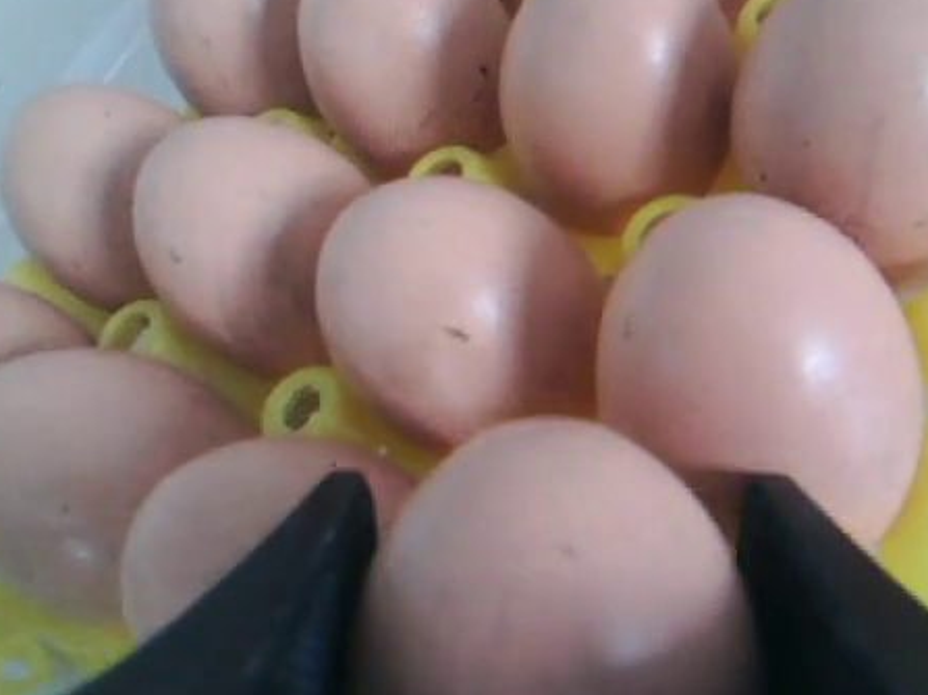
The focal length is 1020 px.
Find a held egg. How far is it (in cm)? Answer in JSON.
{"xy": [549, 631], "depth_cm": 8.7}
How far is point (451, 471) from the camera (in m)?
0.101
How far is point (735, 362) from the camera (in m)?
0.122
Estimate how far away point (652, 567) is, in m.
0.092
